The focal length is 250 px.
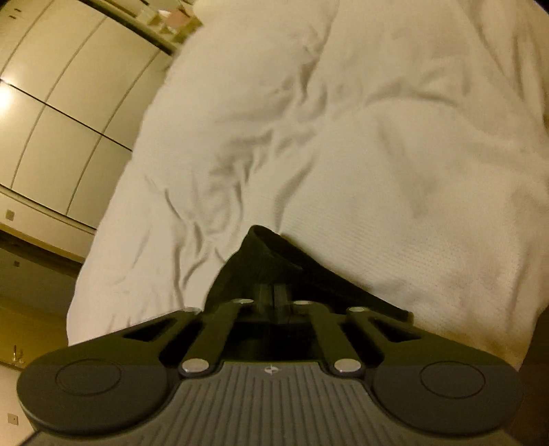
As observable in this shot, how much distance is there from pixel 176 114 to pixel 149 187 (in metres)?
0.219

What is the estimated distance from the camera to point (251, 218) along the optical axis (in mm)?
330

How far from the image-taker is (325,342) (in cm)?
6.7

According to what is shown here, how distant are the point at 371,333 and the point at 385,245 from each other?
0.148 meters

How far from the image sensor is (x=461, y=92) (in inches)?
6.31

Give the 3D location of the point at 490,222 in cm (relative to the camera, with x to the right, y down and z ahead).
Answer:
(16.3, -0.6, 14.0)

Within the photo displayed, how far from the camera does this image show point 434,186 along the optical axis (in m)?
0.183

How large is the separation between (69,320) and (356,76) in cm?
165.7

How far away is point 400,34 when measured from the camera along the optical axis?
200mm

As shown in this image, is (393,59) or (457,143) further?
(393,59)

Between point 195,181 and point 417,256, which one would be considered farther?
point 195,181

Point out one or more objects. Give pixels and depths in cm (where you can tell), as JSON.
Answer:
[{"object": "black garment", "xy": [275, 254]}, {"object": "bedsheet", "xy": [377, 154], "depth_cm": 23.4}]

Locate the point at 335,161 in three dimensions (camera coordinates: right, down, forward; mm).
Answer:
(69, -76, 268)

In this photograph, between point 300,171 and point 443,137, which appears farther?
point 300,171

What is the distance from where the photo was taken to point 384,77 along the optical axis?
0.753 ft

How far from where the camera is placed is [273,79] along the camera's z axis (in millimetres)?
343

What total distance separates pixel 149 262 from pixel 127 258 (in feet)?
0.568

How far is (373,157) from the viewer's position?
9.30 inches
